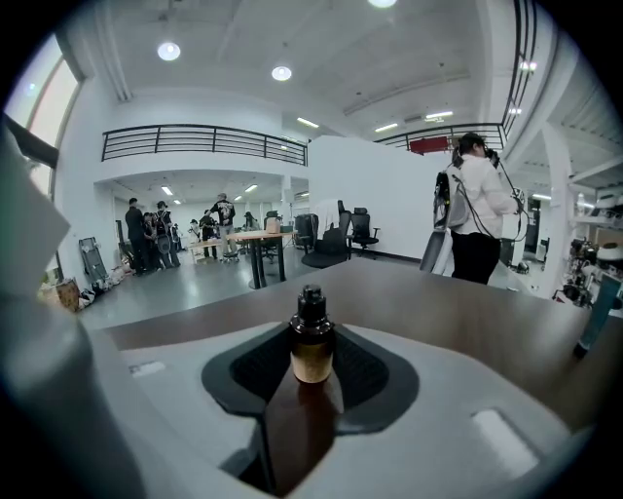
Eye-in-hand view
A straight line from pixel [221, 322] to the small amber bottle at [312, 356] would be 169 mm long.
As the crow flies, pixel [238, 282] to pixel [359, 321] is 2460 mm.
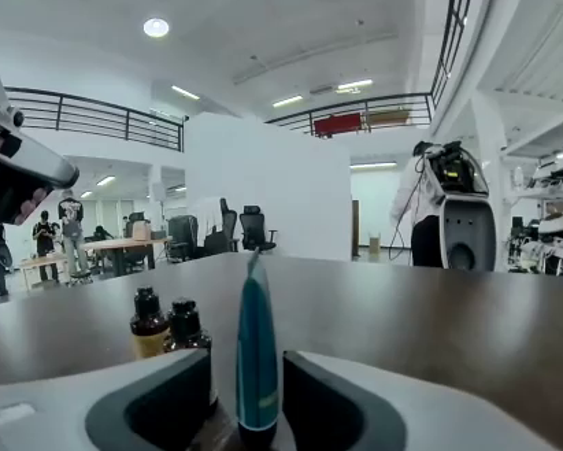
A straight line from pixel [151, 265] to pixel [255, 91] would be 7782 mm long.
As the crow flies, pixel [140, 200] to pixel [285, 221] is 6371 mm.
